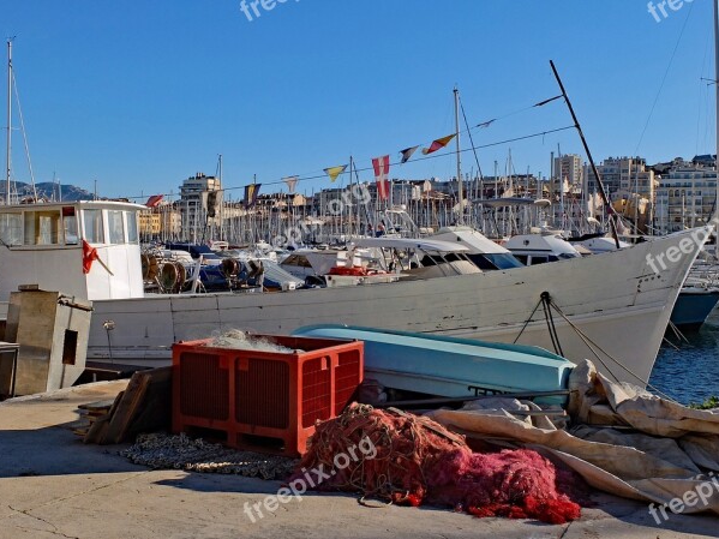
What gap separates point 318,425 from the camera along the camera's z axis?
585cm

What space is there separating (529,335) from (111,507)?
9000mm

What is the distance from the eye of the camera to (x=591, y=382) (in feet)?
21.7

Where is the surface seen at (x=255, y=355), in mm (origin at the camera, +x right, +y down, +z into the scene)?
(-854, 707, 6284)

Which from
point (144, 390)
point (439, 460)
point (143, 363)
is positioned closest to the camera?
point (439, 460)

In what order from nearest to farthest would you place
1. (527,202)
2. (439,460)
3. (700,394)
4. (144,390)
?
(439,460), (144,390), (700,394), (527,202)

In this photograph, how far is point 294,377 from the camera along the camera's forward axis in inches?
240

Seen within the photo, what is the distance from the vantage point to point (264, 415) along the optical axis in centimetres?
626

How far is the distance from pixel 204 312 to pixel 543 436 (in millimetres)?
8837

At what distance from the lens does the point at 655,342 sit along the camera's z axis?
13.3 metres

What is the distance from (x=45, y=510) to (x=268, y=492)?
1461 millimetres

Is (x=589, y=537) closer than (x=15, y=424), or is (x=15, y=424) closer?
(x=589, y=537)

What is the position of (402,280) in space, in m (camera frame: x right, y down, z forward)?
(0.82, 0.21, 14.64)

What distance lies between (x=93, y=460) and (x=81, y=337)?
397 centimetres

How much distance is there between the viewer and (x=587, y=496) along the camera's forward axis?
5.28 m

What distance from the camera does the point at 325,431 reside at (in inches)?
223

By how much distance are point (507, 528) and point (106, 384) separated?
6104mm

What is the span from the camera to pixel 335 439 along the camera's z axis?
5.56 meters

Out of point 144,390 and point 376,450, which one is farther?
point 144,390

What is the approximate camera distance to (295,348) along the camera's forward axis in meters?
7.58

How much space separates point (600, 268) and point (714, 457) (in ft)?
24.2

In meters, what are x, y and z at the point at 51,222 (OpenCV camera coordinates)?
(-5.60, -0.85, 13.84)

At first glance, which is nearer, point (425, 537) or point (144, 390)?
point (425, 537)
